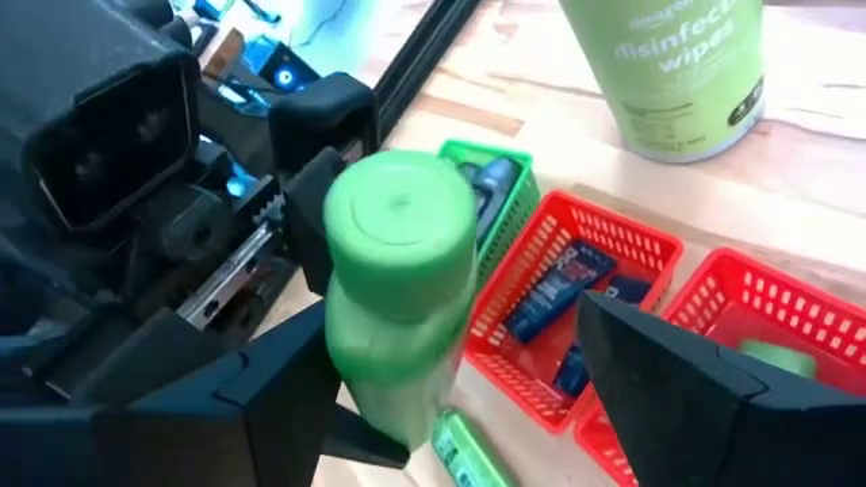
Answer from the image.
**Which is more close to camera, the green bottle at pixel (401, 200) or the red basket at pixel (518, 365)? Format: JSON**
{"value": "green bottle"}

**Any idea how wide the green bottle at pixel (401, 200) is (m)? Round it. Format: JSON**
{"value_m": 0.03}

